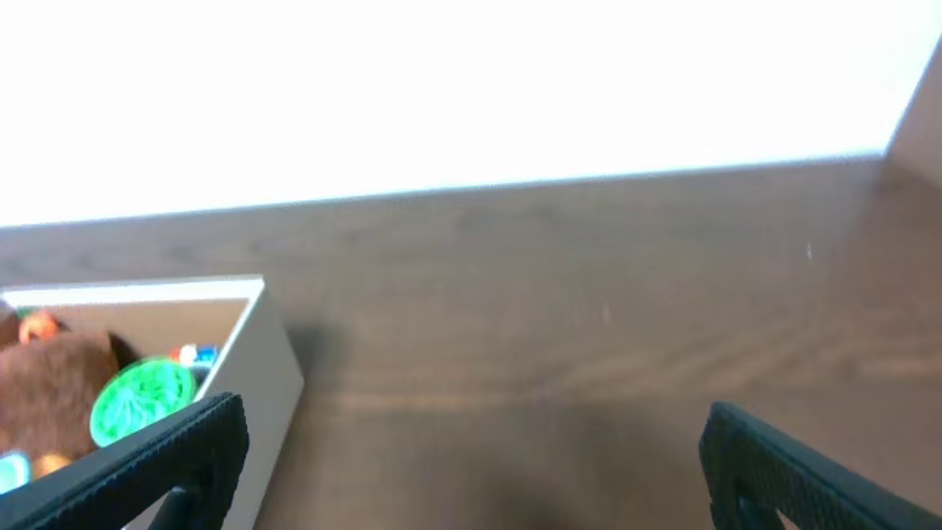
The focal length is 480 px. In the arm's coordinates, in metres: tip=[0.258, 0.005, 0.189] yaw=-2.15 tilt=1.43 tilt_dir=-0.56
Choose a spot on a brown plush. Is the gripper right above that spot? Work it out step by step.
Brown plush: pixel (56, 370)
Spot straight below the gripper: below the image
Gap right in the image ≈ -0.252 m
Gap up in the image ≈ 0.135 m
Image right, in the arm's axes = (cos(yaw), sin(yaw)) = (cos(-2.15), sin(-2.15)) = (-0.547, -0.837)
Image up, in the arm's axes = (-sin(yaw), cos(yaw)) = (0.837, -0.547)
Move = gap right × image right + gap up × image up = -0.252 × (-0.547, -0.837) + 0.135 × (0.837, -0.547) = (0.251, 0.137) m
Target = tip + move = (0.258, 0.005) + (0.251, 0.137) = (0.509, 0.142) m
Length of the move = √(0.251² + 0.137²) = 0.286 m
Lined up (within 0.02 m)? 0.286 ≥ 0.02, so no
